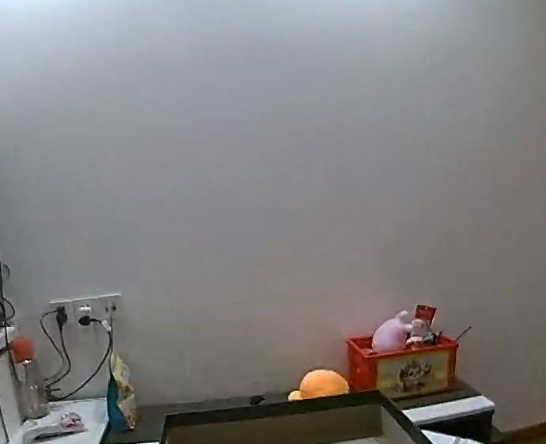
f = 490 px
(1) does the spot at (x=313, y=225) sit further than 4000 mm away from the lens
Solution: no
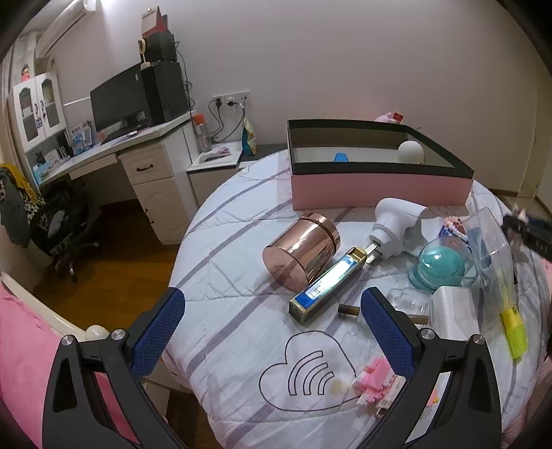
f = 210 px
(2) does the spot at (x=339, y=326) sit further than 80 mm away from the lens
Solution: yes
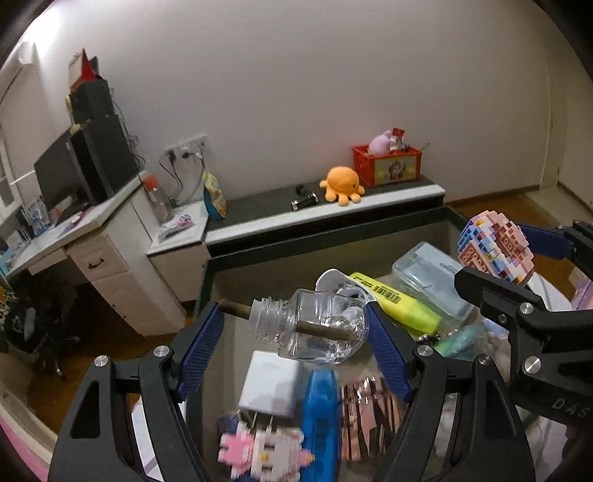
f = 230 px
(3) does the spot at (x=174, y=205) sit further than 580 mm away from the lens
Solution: yes
